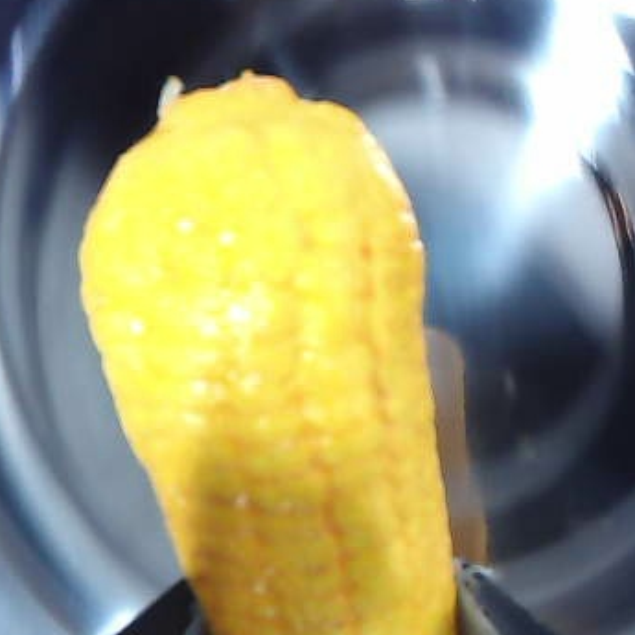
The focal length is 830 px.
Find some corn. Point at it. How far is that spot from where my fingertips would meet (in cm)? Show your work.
Where the fingertips would meet: pixel (347, 586), depth ≈ 13.4 cm
Corn: pixel (288, 540), depth ≈ 10.6 cm
Ahead = object depth - fingertip depth = 10.6 - 13.4 = -2.8 cm
Right of the fingertips ≈ -0.8 cm
Down from the fingertips ≈ -1.1 cm
Straight-line distance = √(ahead² + right² + down²) = √((-2.8)² + (-0.8)² + (-1.1)²) = 3.1 cm
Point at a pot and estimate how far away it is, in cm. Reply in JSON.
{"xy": [628, 356], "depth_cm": 26.7}
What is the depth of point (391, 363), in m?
0.103
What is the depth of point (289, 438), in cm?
10.0
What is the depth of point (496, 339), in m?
0.278
